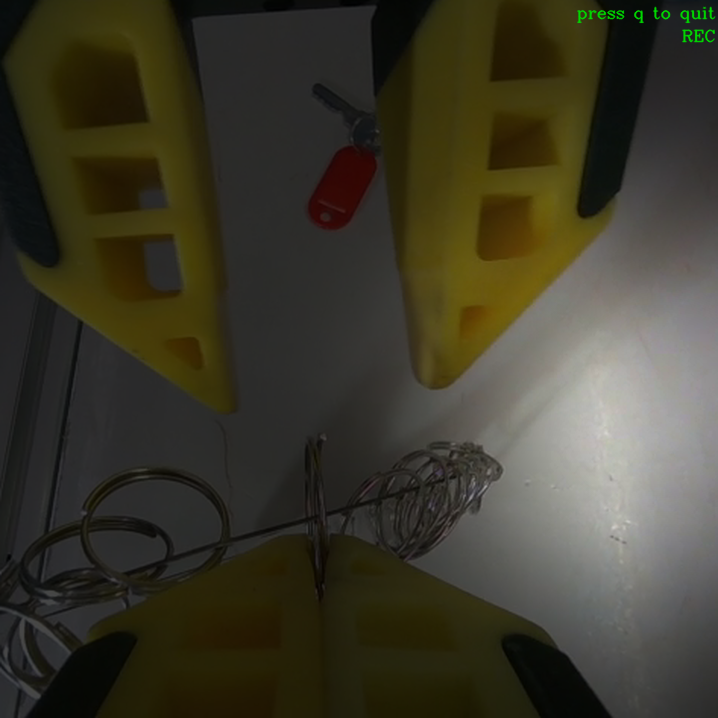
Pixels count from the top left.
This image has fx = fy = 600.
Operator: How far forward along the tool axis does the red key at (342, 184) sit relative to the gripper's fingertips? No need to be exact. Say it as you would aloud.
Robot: Twenty-two centimetres.
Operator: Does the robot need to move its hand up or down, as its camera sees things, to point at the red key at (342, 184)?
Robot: Up.
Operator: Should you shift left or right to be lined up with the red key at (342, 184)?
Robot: Right.
